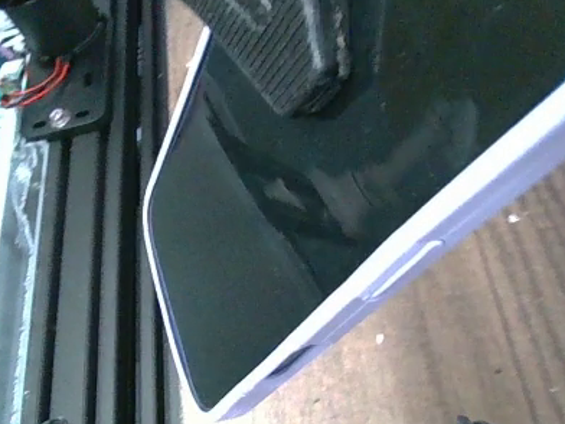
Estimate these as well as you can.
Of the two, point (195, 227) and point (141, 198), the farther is point (141, 198).
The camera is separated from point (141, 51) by 458 millimetres.
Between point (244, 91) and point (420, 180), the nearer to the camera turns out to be point (420, 180).
